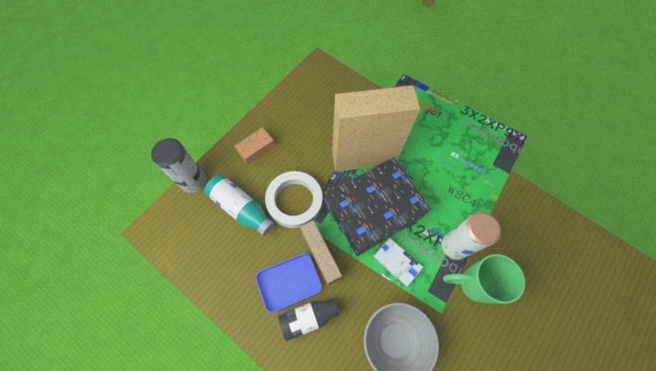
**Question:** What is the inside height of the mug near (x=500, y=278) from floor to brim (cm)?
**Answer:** ~8.5 cm.

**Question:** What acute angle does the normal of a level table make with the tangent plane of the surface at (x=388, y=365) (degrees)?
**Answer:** ~41 degrees.

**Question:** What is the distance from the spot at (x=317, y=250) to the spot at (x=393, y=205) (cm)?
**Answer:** ~16.0 cm.

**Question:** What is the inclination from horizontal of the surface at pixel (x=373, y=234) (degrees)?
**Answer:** ~0 degrees.

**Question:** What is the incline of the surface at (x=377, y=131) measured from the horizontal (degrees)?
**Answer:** ~90 degrees.

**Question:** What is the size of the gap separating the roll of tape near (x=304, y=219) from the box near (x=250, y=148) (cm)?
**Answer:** ~6.9 cm.

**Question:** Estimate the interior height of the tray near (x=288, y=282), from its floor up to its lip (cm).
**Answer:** ~1.1 cm.

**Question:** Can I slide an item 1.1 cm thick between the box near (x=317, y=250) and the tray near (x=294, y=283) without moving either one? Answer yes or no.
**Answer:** No.

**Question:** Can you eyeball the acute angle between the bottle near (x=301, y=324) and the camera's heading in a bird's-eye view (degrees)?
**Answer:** ~67 degrees.

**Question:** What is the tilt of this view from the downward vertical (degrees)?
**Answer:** ~22 degrees.

